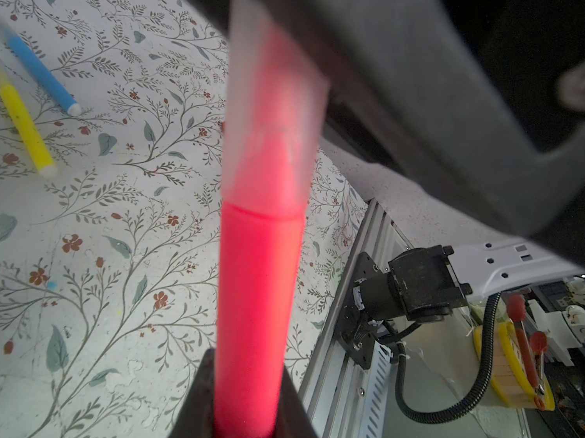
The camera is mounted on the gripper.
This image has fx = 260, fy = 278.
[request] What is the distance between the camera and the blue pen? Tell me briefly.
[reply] Approximately 23.7 centimeters.
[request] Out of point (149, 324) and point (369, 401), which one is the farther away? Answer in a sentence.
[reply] It would be point (369, 401).
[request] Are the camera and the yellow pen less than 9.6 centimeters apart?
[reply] no
